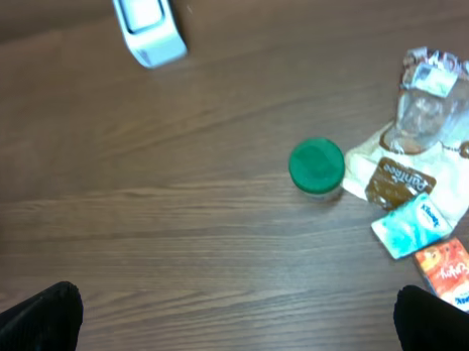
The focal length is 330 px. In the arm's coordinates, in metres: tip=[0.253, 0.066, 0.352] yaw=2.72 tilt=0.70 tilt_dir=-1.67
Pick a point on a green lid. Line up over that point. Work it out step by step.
Green lid: at (316, 164)
Where the gripper would land: (310, 265)
Error right in the image: about 0.016 m
Error up in the image: about 0.116 m
Image right, in the arm's axes = (cos(yaw), sin(yaw)) = (cos(2.72), sin(2.72)) = (-0.912, 0.409)
Image up, in the arm's axes = (-sin(yaw), cos(yaw)) = (-0.409, -0.912)
Move = error right * image right + error up * image up = 0.016 * (-0.912, 0.409) + 0.116 * (-0.409, -0.912) = (-0.062, -0.099) m
Goal = tip + move = (0.253, 0.066) + (-0.062, -0.099) = (0.191, -0.033) m
Distance to move = sqrt((-0.062)^2 + (-0.099)^2) = 0.117 m
Lined up before the move (within 0.02 m)? 0.117 >= 0.02, so no
